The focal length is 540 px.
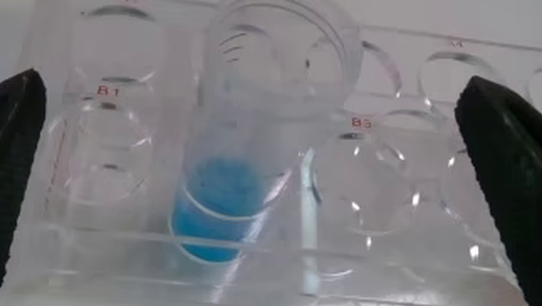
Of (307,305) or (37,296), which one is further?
(307,305)

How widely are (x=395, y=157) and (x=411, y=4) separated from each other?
143 mm

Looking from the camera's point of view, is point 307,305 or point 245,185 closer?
point 245,185

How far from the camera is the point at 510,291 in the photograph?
224 millimetres

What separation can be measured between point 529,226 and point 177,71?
0.348 feet

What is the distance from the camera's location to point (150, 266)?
0.196 m

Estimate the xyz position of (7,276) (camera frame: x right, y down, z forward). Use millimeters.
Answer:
(-92, 43, 183)

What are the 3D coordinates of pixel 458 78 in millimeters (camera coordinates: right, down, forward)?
(61, -25, 186)

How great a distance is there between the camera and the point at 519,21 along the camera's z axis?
305 mm

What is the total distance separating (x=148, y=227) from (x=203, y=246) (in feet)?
0.094

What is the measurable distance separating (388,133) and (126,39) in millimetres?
88

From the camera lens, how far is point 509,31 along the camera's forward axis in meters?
0.299

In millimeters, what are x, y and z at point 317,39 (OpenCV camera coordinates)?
(10, -26, 124)

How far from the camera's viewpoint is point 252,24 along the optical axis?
0.403ft

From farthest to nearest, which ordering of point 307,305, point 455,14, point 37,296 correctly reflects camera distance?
point 455,14, point 307,305, point 37,296

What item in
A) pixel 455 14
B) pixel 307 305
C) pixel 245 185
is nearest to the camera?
pixel 245 185

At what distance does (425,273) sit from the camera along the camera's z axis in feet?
0.702

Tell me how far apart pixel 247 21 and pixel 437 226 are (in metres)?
0.116

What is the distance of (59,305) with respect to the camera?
0.183m

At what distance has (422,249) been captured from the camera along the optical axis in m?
0.207

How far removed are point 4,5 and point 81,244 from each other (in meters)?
0.124

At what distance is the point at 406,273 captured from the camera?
213 mm
